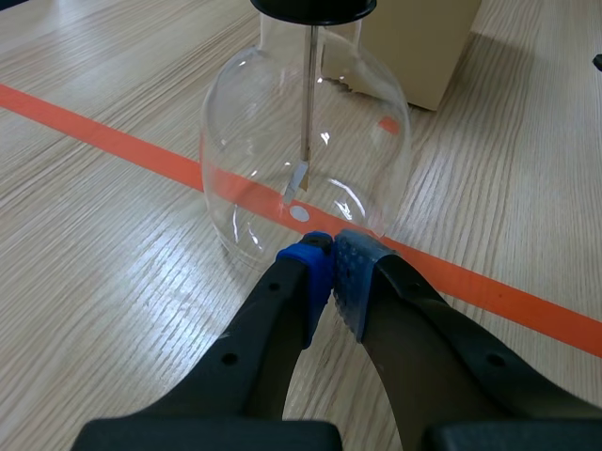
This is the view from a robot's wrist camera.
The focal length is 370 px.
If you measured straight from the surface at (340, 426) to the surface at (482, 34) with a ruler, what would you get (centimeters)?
40.8 cm

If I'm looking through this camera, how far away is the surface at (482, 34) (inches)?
15.0 in

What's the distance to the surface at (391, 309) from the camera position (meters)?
0.092 m

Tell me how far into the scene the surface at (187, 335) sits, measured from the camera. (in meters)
0.164 m

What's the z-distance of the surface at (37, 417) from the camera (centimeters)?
14.1 cm

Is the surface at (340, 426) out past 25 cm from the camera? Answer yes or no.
no

